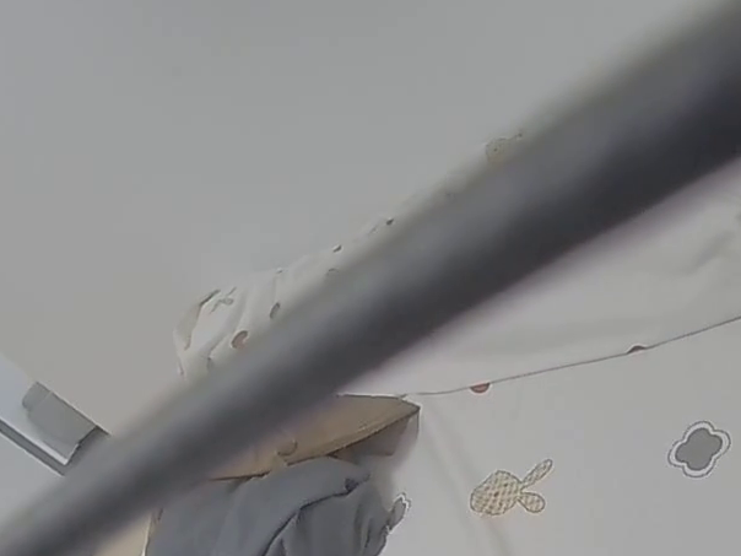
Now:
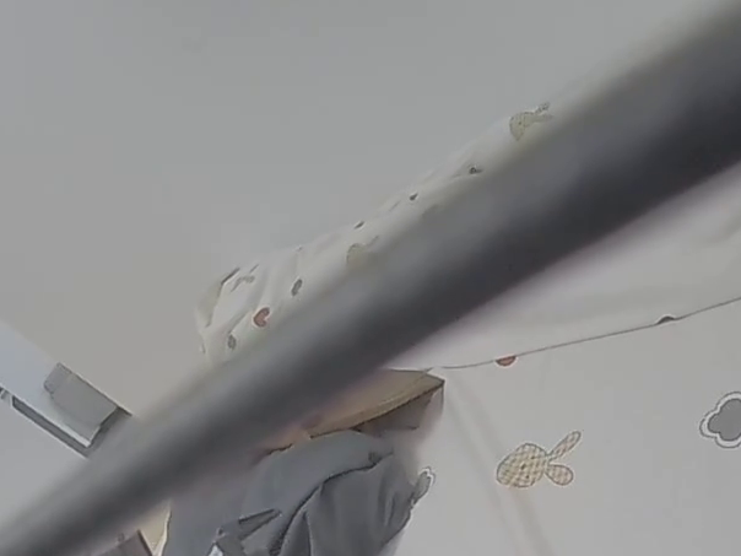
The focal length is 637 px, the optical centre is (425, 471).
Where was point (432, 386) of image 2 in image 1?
[407, 412]
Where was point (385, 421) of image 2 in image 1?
[361, 448]
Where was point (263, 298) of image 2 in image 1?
[241, 321]
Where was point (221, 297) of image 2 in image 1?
[200, 319]
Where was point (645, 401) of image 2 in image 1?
[616, 430]
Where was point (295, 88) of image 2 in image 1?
[274, 113]
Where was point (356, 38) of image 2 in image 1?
[335, 64]
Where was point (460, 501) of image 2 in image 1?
[435, 528]
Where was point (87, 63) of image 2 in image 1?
[68, 84]
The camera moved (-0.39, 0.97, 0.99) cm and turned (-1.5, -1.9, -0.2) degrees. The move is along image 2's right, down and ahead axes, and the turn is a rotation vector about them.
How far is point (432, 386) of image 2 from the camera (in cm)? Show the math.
Match in image 1: (407, 412)
Lens distortion: small
Without the rotation = (407, 412) rotated by (1.5, 1.9, 0.2) degrees = (428, 395)
Parallax in y = 395 − 386 = 9 px, too small to triangulate
Depth ≈ 74.0 cm
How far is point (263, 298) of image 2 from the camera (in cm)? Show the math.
Match in image 1: (241, 321)
Lens distortion: small
Without the rotation = (241, 321) rotated by (1.5, 1.9, 0.2) degrees = (263, 304)
Parallax in y = 304 − 298 = 6 px, too small to triangulate
Depth ≈ 122.5 cm
